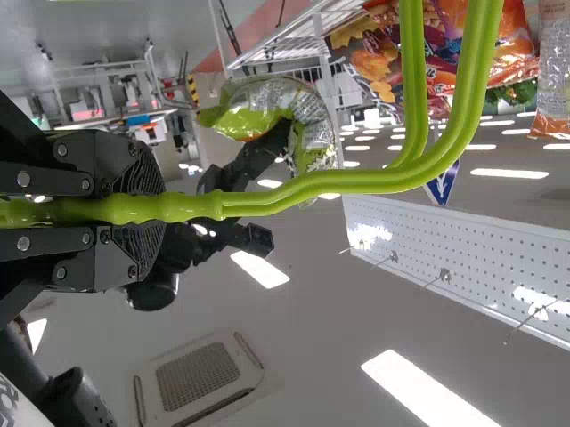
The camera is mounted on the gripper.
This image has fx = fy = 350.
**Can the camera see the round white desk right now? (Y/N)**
N.

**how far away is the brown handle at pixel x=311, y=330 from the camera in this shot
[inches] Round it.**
No brown handle in view.

